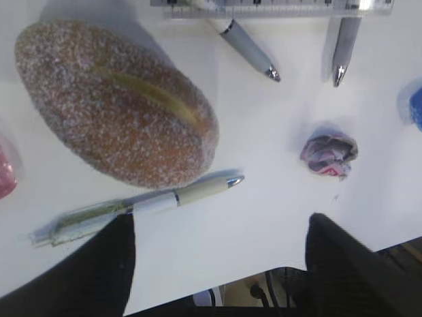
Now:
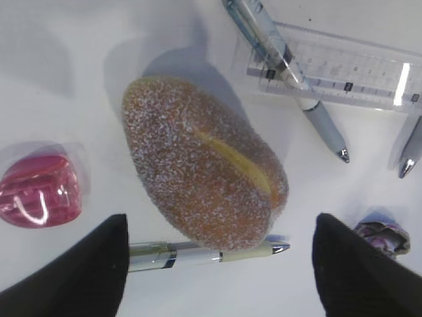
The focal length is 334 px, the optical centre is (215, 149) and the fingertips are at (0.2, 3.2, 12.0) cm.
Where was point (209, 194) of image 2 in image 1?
[124, 129]
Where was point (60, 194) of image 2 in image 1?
out of view
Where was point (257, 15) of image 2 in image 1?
out of view
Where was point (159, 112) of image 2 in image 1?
[52, 56]
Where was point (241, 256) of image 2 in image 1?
[197, 195]
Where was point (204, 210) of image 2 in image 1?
[123, 147]
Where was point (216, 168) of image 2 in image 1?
[123, 102]
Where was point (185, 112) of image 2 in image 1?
[77, 50]
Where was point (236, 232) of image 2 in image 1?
[166, 164]
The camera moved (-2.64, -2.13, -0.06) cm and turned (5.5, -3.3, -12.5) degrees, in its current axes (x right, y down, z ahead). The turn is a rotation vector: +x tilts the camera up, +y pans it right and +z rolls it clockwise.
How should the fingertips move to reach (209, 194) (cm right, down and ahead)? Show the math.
Same point in image 1: (124, 129)
Lens distortion: small
With the camera's turn undone = (124, 129) rotated by (-5.5, 3.3, 12.5) degrees = (147, 144)
Parallax in x = 147 - 209 = -62 px
Pixels from centre = 147 - 215 = -68 px
Depth = (focal length * move right - pixels from centre * move ahead) / parallax = (334 * (-2.64) - (-68) * (-0.06)) / (-62) = (-881.76 - 4.08) / (-62) = -885.84 / (-62) = 14.3 cm
Right of the camera = (x - centre x) * depth / focal length = (209 - 215) * 14.3 / 334 = -0.3 cm
Down from the camera = (y - centre y) * depth / focal length = (194 - 149) * 14.3 / 334 = 1.9 cm
From the fingertips = (right, down, depth) - fingertips = (-0.3, 1.9, 14.3) - (0.2, 3.2, 12.0) = (-0.5, -1.3, 2.3) cm
If I closed now, would that point be between the fingertips? no
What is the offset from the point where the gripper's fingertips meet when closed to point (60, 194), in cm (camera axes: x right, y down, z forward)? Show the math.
Same point in image 1: out of view, so can't triangulate
Estimated depth ~ 17.9 cm
Right of the camera = (x - centre x) * depth / focal length = (60 - 215) * 17.9 / 334 = -8.3 cm
Down from the camera = (y - centre y) * depth / focal length = (194 - 149) * 17.9 / 334 = 2.4 cm
From the fingertips = (right, down, depth) - fingertips = (-8.3, 2.4, 17.9) - (0.2, 3.2, 12.0) = (-8.5, -0.8, 5.9) cm
If I closed now, would that point be between the fingertips? no
